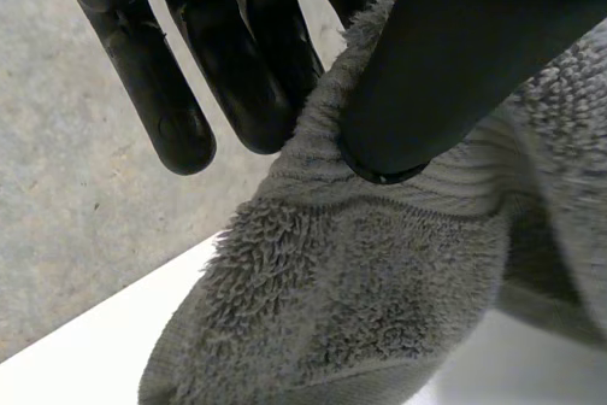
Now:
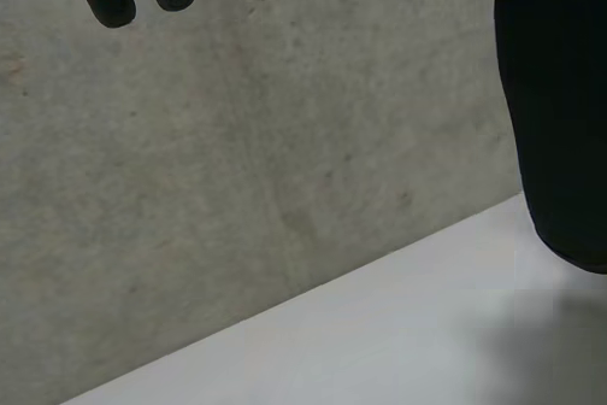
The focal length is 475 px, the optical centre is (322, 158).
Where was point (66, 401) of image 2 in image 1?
[44, 337]
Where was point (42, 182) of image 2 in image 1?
out of view
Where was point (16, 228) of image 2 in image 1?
out of view
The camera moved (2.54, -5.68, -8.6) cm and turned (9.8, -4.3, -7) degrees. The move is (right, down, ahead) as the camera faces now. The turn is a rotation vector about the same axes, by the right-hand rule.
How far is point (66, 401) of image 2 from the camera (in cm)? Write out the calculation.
In image 1: (44, 337)
Lens distortion: small
Corrected for the turn = (44, 337) rotated by (-9.8, 4.3, 7) degrees = (46, 391)
Shift in x = 46 - 66 = -20 px
Pixels from centre = 46 - 322 = -276 px
Depth = (focal length * move right - pixels from centre * move ahead) / shift = (475 * 2.54 - (-276) * (-8.6)) / (-20) = (1206.5 - 2373.6) / (-20) = -1167.1 / (-20) = 58.4 cm
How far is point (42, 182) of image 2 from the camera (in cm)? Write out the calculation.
In image 1: out of view, so can't triangulate
Estimated depth ~ 57.0 cm
